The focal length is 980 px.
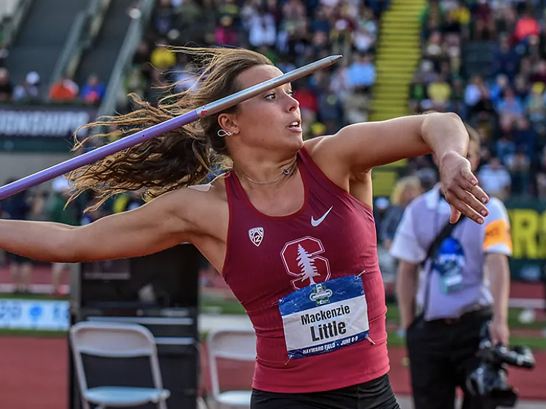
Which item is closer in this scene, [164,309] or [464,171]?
[464,171]

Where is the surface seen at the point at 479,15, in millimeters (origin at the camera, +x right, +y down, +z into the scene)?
(5018, -4593, 23794)

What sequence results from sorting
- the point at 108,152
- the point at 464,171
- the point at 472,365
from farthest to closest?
the point at 472,365, the point at 108,152, the point at 464,171

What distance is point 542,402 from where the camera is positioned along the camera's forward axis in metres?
9.10

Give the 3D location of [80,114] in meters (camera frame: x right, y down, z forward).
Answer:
(-4.41, -2.06, 22.46)

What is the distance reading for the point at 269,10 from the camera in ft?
82.0

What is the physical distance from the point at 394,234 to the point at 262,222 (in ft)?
31.5

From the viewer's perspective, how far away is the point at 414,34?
25.3m

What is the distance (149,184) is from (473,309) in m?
2.55

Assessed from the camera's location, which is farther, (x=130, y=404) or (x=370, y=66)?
(x=370, y=66)

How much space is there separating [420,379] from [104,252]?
2817 millimetres

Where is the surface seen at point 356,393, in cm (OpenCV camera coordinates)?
(29, 65, 334)

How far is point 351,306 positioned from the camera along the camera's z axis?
3.37 m

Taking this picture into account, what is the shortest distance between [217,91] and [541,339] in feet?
32.1

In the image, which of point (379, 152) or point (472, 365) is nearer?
point (379, 152)

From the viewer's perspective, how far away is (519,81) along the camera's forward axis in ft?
69.9

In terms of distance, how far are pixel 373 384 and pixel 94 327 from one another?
3.59 meters

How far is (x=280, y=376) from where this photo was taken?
3.41m

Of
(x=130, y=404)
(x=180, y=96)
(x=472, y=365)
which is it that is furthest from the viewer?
(x=130, y=404)

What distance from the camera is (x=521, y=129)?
20.1m

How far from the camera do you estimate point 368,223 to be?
136 inches

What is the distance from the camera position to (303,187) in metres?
3.42

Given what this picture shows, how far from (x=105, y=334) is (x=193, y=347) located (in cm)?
64
